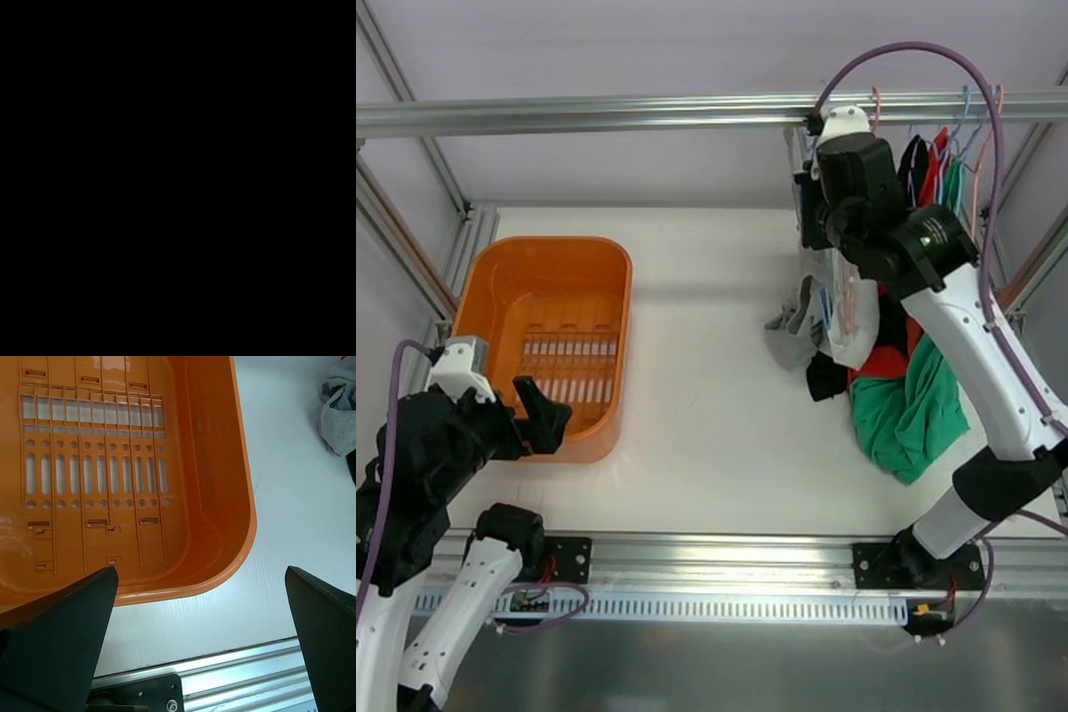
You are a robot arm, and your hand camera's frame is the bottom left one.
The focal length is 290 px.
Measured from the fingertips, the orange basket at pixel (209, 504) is 0.19 m away.
